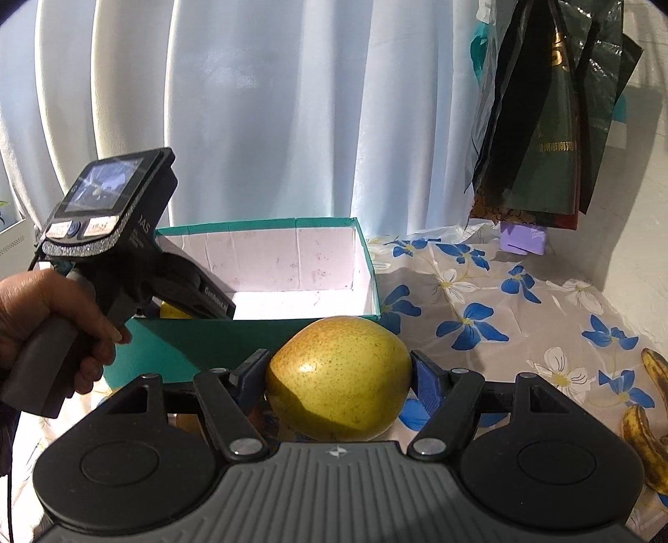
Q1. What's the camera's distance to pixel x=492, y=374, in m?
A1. 0.294 metres

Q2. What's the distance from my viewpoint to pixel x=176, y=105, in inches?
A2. 15.6 inches

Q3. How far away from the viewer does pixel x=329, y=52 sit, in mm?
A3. 413 millimetres

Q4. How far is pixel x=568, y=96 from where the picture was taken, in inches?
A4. 9.2 inches

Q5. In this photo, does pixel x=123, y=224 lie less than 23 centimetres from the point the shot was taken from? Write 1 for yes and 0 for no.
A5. 1

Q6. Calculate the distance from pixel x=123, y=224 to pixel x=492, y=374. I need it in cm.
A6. 34.3 centimetres

